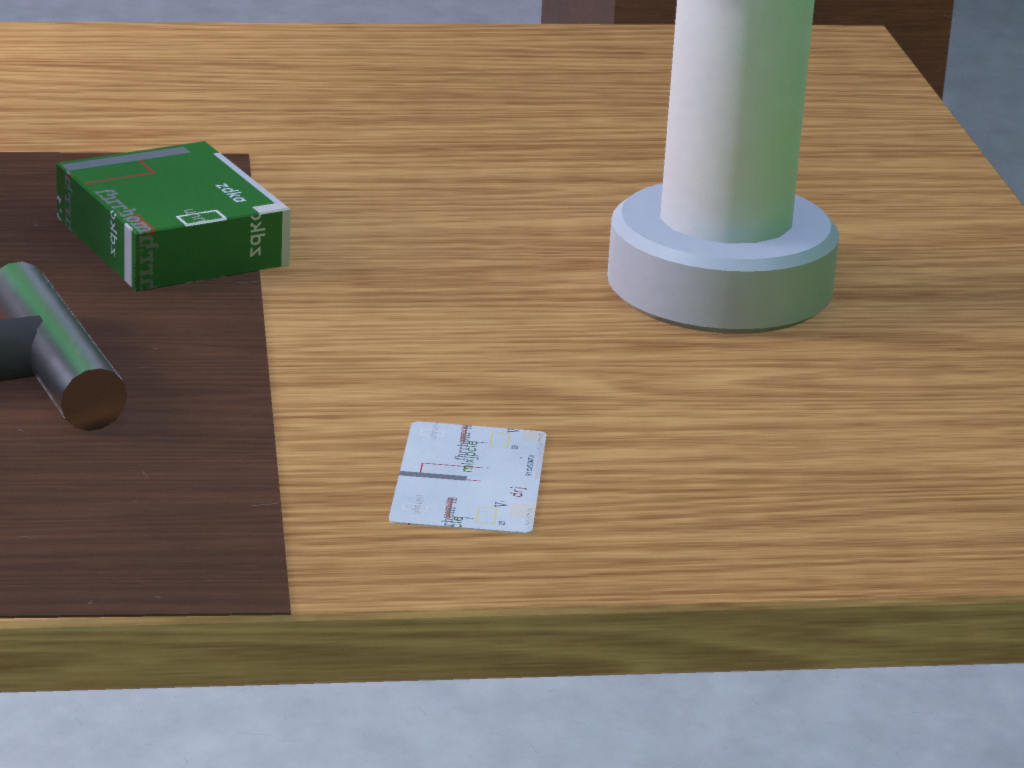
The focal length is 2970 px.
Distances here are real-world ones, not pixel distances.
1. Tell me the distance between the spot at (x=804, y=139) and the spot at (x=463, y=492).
Roughly 0.4 m.
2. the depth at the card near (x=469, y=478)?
Roughly 1.1 m.
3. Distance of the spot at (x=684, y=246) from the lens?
Roughly 1.3 m.
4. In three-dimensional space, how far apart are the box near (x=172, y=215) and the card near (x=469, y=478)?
Roughly 0.2 m.
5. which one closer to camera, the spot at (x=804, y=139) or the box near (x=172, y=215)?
The box near (x=172, y=215).
